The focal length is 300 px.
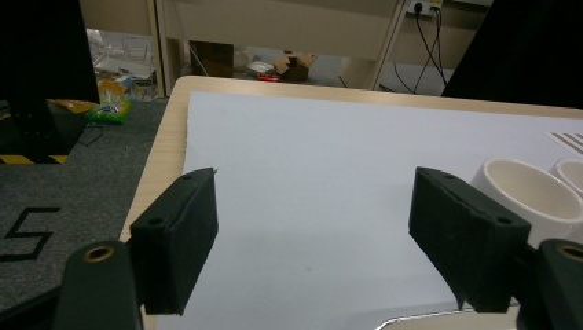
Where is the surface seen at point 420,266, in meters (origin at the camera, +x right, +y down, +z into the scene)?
(0.097, 0.075, 0.223)

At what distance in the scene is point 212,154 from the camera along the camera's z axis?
289 millimetres

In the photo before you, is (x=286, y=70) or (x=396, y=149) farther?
(x=286, y=70)

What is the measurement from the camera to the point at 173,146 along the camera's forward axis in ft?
1.032

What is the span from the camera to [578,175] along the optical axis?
237 millimetres

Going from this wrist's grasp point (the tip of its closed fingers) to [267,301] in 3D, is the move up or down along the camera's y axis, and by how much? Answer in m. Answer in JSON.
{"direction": "down", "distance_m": 0.078}

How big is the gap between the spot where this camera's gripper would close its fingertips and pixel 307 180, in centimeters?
16.6

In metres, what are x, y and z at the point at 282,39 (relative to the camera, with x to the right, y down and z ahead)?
(-0.043, -0.657, 1.547)

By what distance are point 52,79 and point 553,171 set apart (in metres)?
1.432

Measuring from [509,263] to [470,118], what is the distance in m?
0.434

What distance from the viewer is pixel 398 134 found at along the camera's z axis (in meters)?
0.371

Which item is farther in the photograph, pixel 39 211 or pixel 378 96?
pixel 39 211

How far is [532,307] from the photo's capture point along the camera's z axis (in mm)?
63

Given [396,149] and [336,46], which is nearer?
[396,149]

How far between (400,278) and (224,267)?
0.407ft

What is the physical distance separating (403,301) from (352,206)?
86 mm

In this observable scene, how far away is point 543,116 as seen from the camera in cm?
52.0

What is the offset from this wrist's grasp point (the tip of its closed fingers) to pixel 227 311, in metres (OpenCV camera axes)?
(-0.047, 0.080, 0.064)

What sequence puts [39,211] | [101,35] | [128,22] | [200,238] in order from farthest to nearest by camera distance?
[101,35]
[128,22]
[39,211]
[200,238]

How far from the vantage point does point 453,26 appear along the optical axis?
1.566 m

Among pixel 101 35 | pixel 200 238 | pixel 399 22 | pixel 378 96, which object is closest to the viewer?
pixel 200 238

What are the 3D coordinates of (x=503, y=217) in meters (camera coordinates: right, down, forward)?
(0.050, 0.012, 0.070)

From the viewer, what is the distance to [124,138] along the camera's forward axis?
1.362 m

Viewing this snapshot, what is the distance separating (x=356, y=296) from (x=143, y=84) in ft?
5.946

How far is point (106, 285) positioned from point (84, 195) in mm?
1257

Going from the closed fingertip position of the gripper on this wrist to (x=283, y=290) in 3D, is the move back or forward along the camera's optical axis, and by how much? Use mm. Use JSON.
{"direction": "forward", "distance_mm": 79}

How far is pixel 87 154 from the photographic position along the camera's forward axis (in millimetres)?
1245
